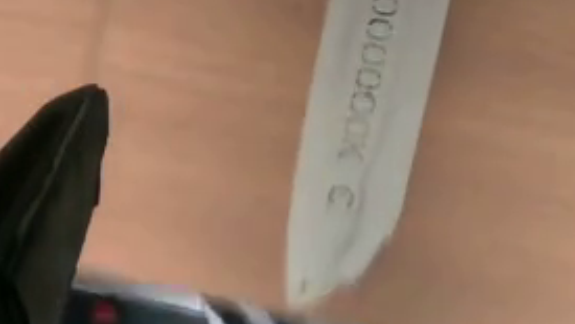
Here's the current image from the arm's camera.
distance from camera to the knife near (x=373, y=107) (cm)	26.3
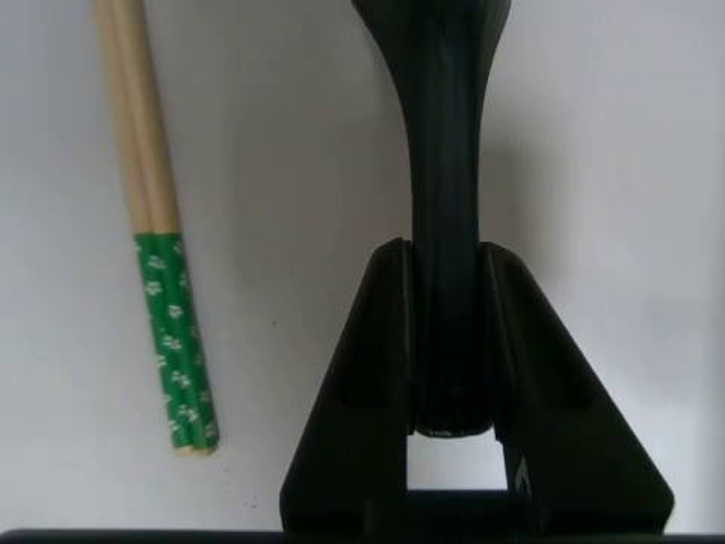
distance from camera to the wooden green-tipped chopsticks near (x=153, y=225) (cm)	17.3
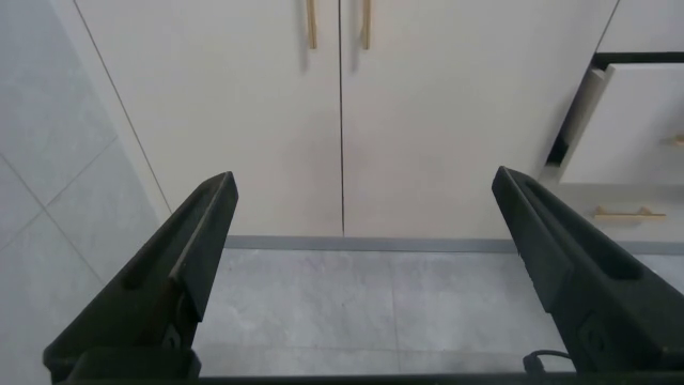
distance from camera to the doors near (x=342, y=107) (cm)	64.8
